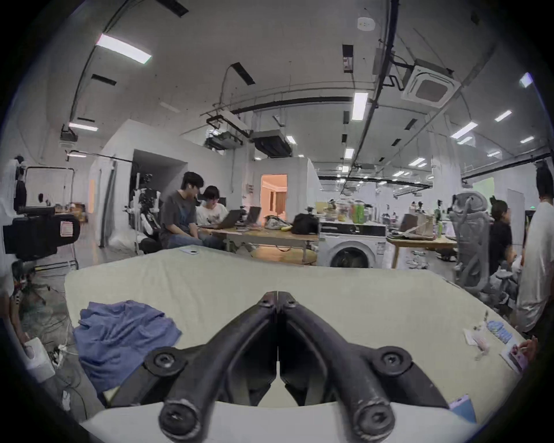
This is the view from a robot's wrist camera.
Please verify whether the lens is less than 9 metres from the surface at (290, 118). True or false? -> True
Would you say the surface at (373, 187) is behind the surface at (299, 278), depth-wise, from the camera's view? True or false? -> True
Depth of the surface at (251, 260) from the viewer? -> Around 1.11 metres
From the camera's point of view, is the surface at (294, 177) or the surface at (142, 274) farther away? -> The surface at (294, 177)
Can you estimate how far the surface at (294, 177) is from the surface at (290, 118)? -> Around 2.85 metres
